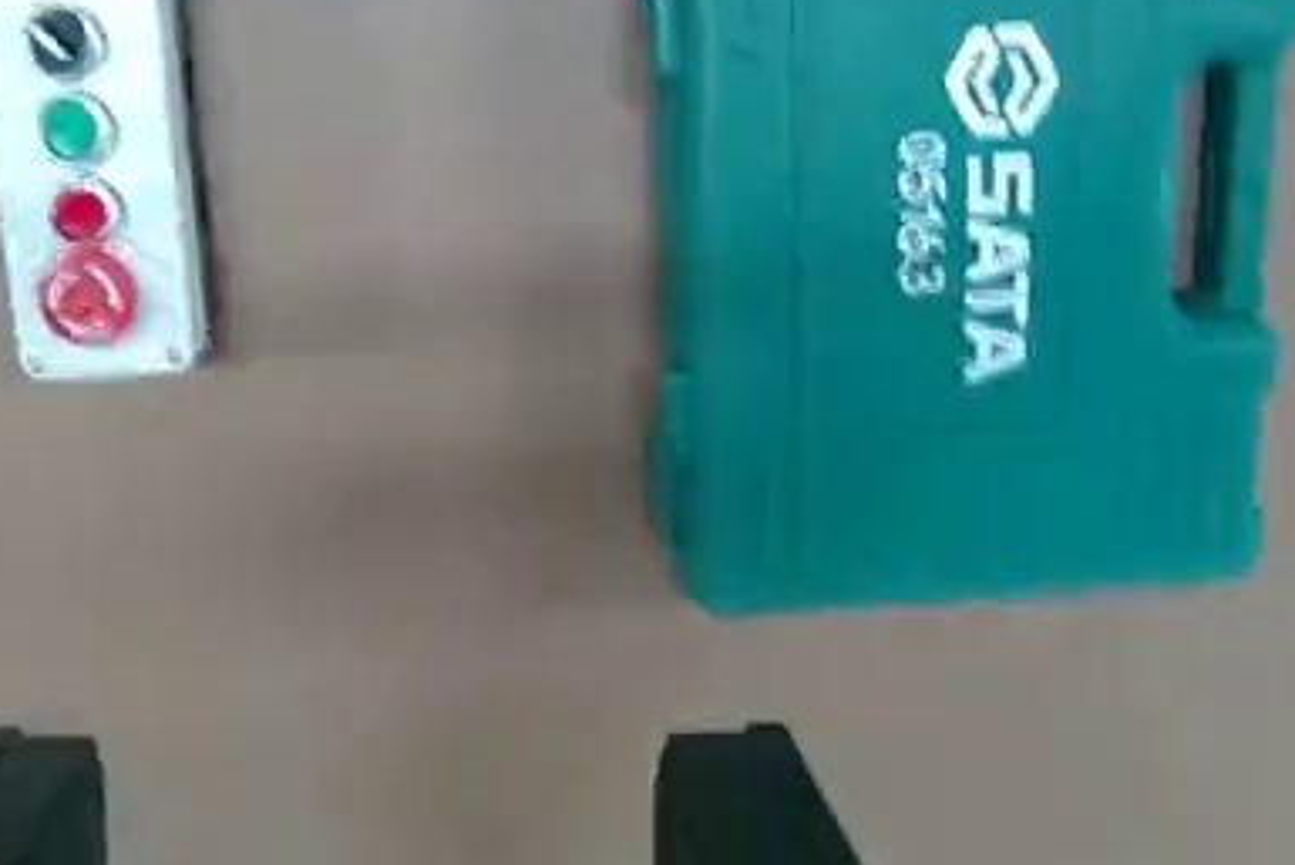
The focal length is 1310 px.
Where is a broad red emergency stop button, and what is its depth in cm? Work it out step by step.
Position in the image: (92, 294)
Edge pixels: (57, 264), (126, 333)
Size in pixels = sqrt((126 - 57)^2 + (333 - 264)^2) = 98 px
True size: about 3.8 cm
Depth = focal length * true size / size in pixels = 1310 * 3.8 / 98 = 50.8 cm
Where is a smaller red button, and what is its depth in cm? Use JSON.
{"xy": [82, 210], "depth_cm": 51.1}
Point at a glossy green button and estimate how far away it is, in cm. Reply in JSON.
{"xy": [75, 126], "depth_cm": 50.4}
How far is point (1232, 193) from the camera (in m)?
0.547
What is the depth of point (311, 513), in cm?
62.3
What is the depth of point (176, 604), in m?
0.634
